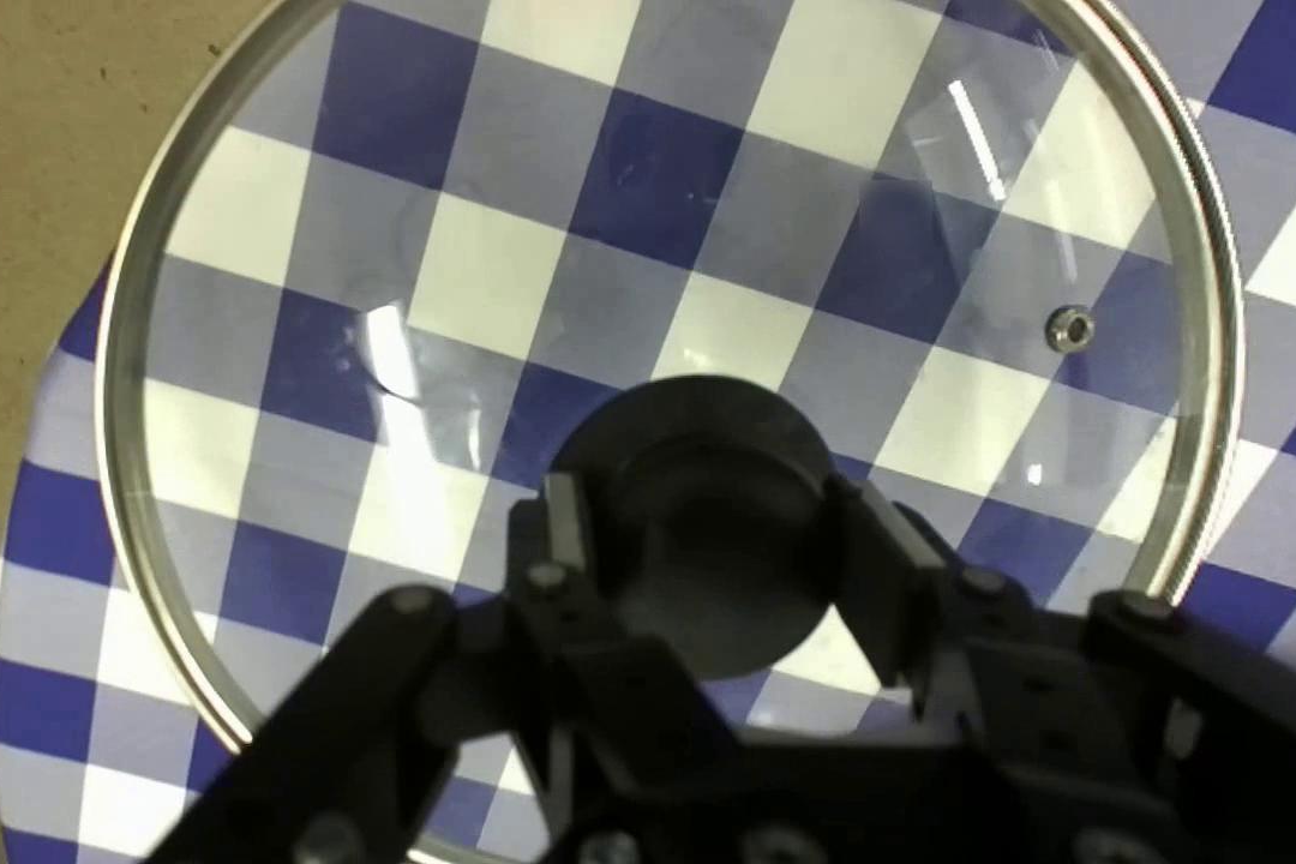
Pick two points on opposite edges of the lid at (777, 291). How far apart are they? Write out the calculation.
True size ≈ 24.3 cm
Edge pixels: (102, 399), (1225, 220)
Size in pixels = sqrt((1225 - 102)^2 + (399 - 220)^2) = 1137 px
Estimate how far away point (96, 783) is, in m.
0.368
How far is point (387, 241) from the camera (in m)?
0.283
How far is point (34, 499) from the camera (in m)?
0.323
